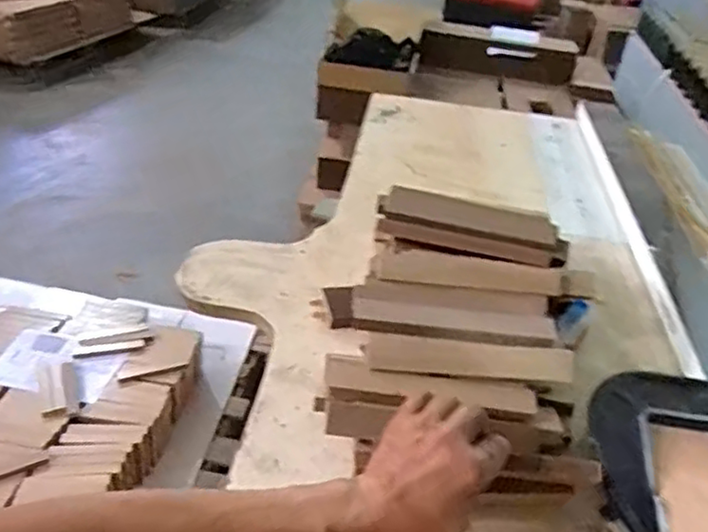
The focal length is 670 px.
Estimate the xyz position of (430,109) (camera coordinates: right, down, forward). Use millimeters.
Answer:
(151, -308, 1331)

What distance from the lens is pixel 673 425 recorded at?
0.60m

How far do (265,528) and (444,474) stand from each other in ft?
0.40

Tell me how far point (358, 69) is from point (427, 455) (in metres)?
2.58

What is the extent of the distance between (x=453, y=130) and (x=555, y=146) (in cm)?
19.0

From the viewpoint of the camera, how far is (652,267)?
0.86 metres

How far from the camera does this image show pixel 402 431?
1.597 feet

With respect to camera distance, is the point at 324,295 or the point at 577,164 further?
the point at 577,164

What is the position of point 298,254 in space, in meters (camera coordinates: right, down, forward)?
(-0.071, -0.015, 0.858)

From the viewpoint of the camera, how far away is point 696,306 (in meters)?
0.81

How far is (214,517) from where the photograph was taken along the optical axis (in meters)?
0.42

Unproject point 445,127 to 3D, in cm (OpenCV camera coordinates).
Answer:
(17.3, -26.1, 127.5)

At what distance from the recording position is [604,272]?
855 millimetres

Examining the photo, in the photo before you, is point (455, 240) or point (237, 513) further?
point (455, 240)

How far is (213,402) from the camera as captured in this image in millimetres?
1961

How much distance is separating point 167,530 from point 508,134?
1032mm

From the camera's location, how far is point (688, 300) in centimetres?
81.5

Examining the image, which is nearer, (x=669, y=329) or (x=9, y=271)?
(x=669, y=329)

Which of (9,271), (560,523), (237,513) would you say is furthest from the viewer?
(9,271)

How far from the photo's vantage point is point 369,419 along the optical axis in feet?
1.87

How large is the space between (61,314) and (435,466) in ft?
5.63

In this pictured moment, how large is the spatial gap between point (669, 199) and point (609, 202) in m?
0.10

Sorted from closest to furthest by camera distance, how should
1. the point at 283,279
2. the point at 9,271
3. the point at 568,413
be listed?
the point at 568,413
the point at 283,279
the point at 9,271
